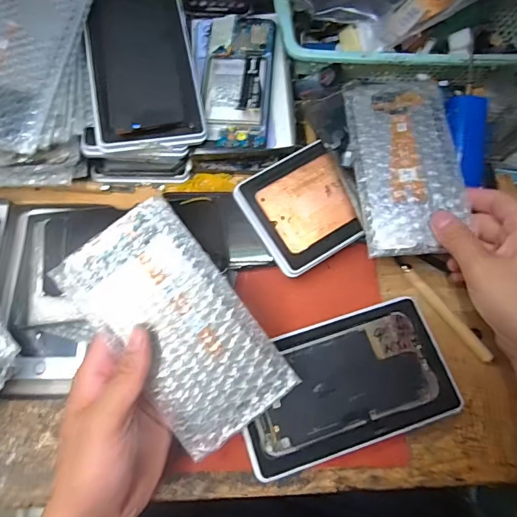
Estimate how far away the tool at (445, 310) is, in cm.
40.0
